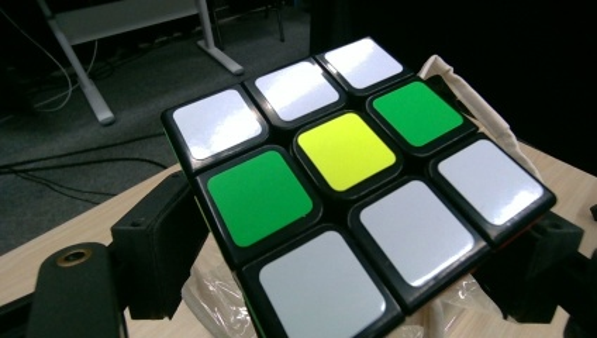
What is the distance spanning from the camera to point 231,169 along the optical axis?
6.7 centimetres

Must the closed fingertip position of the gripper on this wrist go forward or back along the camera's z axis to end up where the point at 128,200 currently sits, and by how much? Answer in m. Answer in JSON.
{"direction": "forward", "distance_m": 0.271}

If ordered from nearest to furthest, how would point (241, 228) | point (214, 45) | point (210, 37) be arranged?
1. point (241, 228)
2. point (210, 37)
3. point (214, 45)

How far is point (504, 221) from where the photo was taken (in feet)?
0.200

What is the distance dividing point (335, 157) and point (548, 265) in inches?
2.06

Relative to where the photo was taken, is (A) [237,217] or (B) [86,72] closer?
(A) [237,217]

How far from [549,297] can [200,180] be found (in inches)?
3.28

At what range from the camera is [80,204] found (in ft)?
3.864

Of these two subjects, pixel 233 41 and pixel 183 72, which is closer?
pixel 183 72

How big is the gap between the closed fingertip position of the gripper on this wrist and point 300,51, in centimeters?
210.7

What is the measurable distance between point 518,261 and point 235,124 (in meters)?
0.073

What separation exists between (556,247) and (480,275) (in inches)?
0.81

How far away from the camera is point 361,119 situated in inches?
2.94

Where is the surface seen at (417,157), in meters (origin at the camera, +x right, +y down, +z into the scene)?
(0.027, -0.003, 0.069)

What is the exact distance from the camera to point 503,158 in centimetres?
6.9

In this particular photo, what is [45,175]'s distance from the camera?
1.281 meters

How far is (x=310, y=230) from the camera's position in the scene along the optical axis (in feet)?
0.198

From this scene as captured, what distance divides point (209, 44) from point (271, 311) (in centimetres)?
218.9

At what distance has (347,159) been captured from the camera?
6.8 cm

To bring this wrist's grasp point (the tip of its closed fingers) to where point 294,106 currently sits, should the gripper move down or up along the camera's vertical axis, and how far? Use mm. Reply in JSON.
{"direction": "up", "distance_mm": 22}

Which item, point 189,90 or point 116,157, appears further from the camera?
point 189,90

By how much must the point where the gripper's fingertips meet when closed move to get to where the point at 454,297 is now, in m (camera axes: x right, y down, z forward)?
(0.146, 0.123, 0.190)

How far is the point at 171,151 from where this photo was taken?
4.569 feet

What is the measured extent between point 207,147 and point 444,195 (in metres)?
0.053

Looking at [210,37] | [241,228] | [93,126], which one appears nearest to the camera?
[241,228]

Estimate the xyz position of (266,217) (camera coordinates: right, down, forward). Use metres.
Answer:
(-0.006, 0.010, 0.061)

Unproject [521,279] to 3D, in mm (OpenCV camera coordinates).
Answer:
(51, 25, 69)
